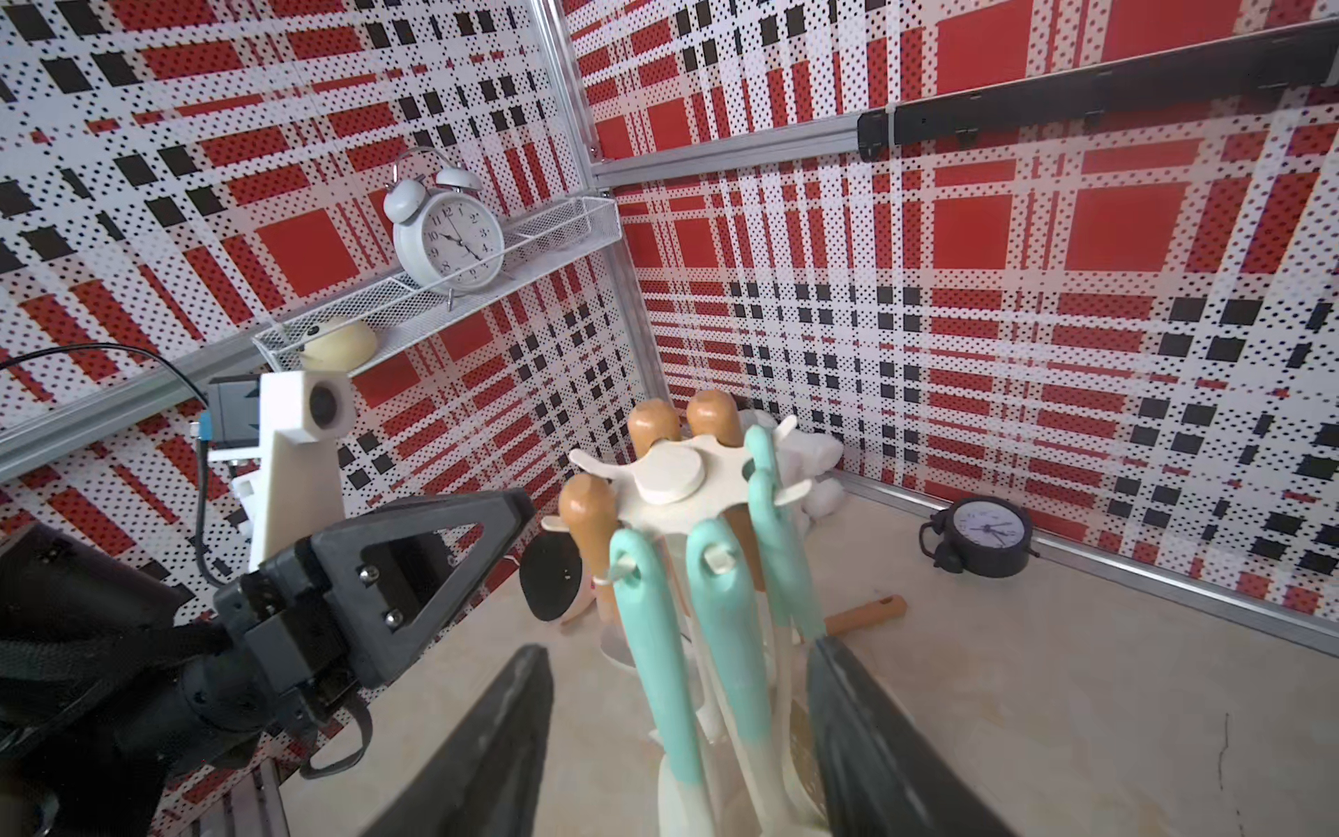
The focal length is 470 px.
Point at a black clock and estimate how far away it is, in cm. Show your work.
Location: (983, 527)
Edge pixels: (973, 573), (982, 496)
Size in the image = √((982 − 973)² + (573 − 496)²) = 78 px
Physical size ≈ 9.0 cm
Distance from the camera = focal length × physical size ÷ size in the image = 470 × 9.0 ÷ 78 = 54.2 cm
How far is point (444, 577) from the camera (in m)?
0.233
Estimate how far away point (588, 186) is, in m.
0.747
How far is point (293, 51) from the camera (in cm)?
47.7
